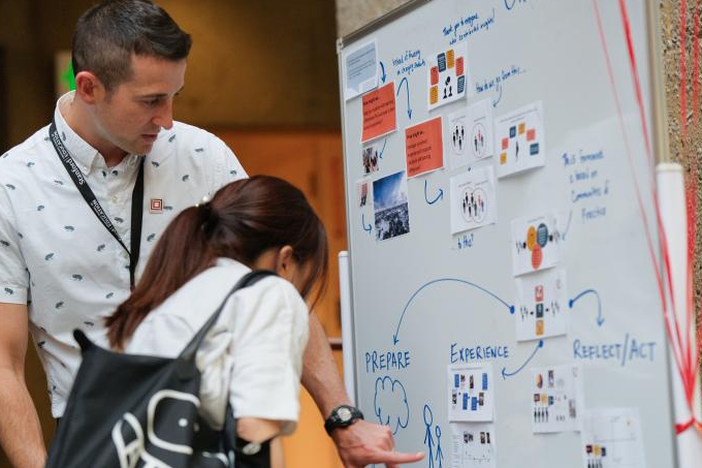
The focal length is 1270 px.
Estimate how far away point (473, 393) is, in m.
2.775
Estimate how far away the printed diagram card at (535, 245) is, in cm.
256.8
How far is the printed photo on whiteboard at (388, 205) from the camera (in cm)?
308.0
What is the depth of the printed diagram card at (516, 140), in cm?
260.7
